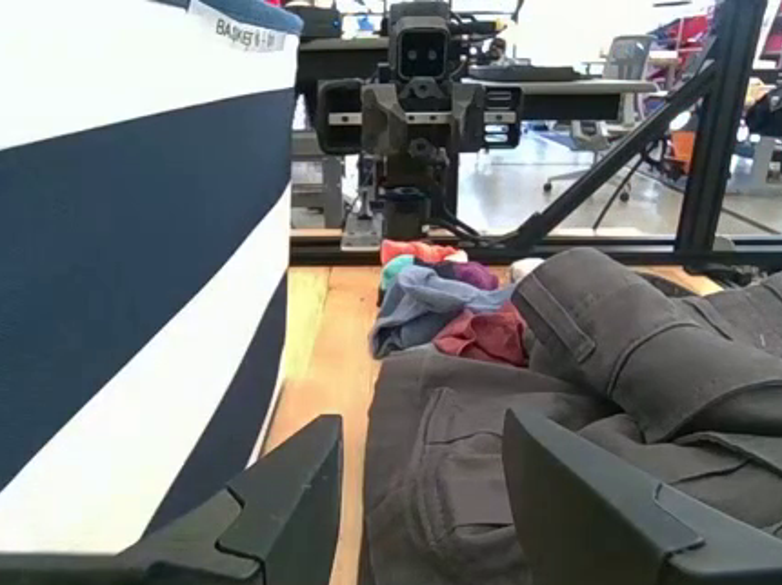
> Does dragging the paper tag at (x=257, y=39) rightward take it away from the middle of the image?
no
> Should a hand pushing the paper tag at (x=257, y=39) toward the gripper rest on its left side, camera's view?
yes
